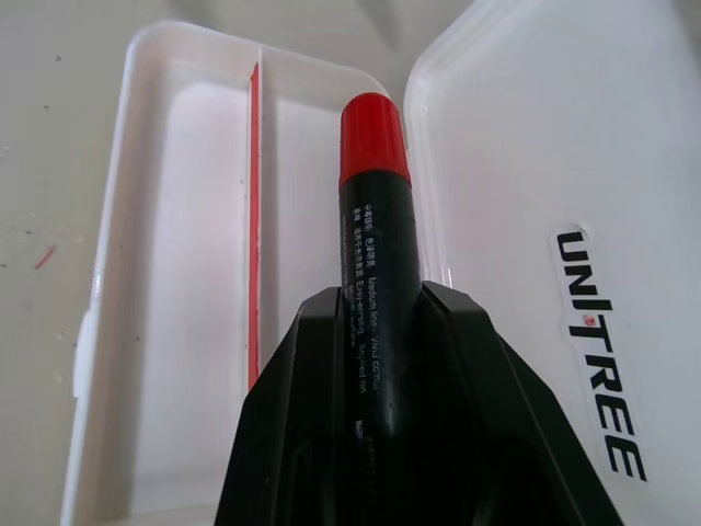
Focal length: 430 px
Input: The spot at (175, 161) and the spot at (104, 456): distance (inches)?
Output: 3.4 inches
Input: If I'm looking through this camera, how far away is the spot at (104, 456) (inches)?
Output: 4.2 inches
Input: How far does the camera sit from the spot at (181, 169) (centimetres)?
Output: 13.8 centimetres
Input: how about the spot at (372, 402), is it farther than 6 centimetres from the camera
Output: yep
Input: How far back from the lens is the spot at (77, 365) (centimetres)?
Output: 11.1 centimetres
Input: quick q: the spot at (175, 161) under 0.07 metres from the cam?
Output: nope
